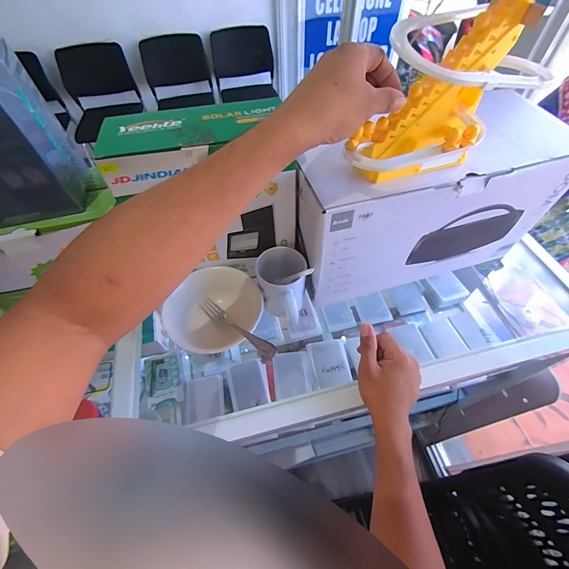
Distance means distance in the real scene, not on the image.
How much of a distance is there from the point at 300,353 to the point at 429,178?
492 mm

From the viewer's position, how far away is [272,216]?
45.2 centimetres

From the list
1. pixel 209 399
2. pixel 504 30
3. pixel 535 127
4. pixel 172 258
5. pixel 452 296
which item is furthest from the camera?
pixel 452 296

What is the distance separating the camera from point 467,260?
553 millimetres

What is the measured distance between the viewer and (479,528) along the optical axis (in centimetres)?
57.6

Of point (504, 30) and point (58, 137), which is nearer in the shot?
point (504, 30)

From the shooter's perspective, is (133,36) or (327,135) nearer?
(327,135)

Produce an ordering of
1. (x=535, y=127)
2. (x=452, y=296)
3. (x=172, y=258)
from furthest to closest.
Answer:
(x=452, y=296), (x=535, y=127), (x=172, y=258)

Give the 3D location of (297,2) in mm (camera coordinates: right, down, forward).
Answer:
(90, -2001, 2099)

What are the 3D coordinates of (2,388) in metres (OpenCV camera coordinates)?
(-0.173, 0.064, 0.181)

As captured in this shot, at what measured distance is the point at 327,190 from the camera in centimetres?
36.9

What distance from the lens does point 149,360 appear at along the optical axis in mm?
724

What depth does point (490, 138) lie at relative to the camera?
0.42 m

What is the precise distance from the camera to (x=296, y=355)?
28.87 inches

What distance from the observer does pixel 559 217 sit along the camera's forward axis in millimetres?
1044

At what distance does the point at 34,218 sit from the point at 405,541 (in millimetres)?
603

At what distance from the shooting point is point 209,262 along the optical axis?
0.50 m

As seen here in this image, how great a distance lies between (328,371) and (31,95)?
0.68 m

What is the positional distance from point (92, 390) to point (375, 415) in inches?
24.38

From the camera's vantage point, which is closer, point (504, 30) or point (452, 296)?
point (504, 30)

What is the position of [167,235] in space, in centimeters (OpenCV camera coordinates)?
(-9.5, -4.0, 23.9)

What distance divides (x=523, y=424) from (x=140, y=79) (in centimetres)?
328.6

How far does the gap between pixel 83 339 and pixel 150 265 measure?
7.4 cm
